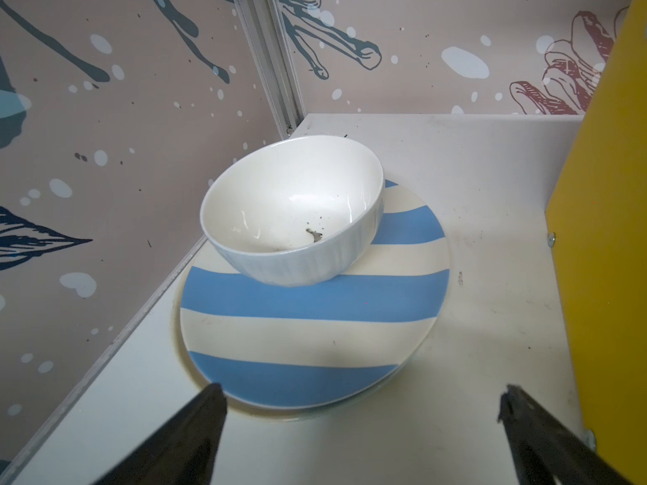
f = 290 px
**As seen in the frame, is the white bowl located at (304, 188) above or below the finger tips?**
above

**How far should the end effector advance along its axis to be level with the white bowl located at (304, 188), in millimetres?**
167 mm

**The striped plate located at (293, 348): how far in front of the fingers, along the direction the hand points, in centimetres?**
7.0 cm

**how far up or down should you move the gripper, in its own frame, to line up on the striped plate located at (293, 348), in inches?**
2.1 in down

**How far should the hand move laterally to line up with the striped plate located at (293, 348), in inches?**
1.8 in to the left

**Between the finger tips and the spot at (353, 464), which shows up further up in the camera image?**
the finger tips

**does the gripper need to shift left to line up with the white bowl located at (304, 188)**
yep

